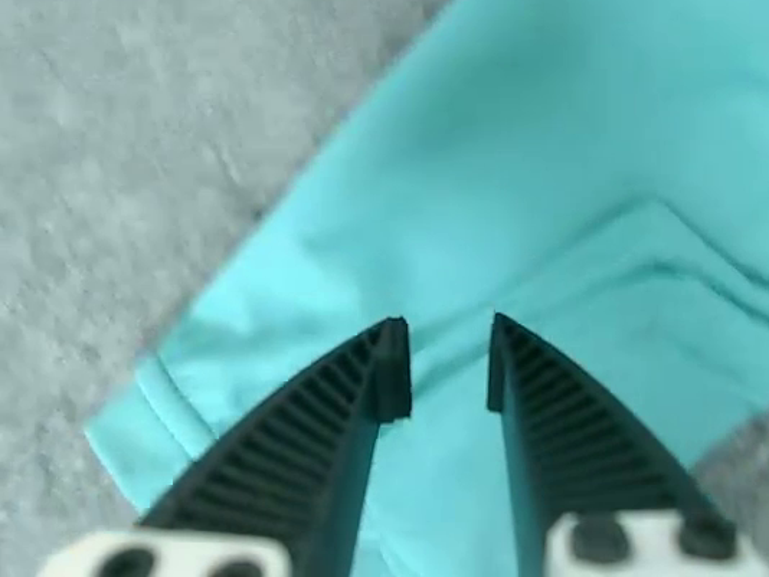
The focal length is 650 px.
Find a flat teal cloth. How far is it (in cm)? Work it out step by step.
Location: (608, 102)
Edges: (386, 76), (762, 412)
Apparent size = sqrt((762 - 386)^2 + (412 - 76)^2) = 504 px
Actual size: about 14.9 cm
Depth = focal length * actual size / apparent size = 650 * 14.9 / 504 = 19.2 cm
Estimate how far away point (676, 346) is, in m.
0.192
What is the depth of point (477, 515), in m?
0.201
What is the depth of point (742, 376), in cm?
19.1
